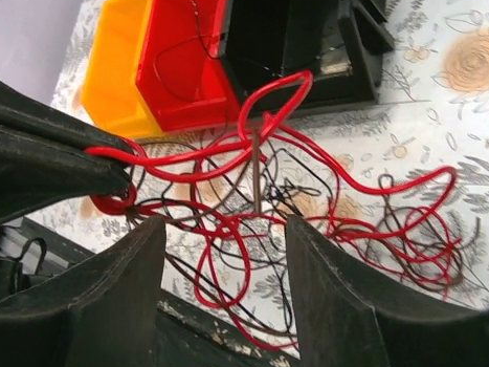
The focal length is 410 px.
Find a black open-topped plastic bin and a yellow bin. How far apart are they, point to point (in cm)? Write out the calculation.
Black open-topped plastic bin: at (306, 3), depth: about 39.2 cm
Yellow bin: at (113, 101), depth: about 53.4 cm
Difference in the image plane: about 23.4 cm
Depth difference = 53.4 - 39.2 = 14.2 cm
Total distance = sqrt(difference in the image plane^2 + depth difference^2) = sqrt(23.4^2 + 14.2^2) = 27.4 cm
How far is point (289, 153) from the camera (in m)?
0.366
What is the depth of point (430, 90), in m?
0.294
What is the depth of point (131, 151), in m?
0.144
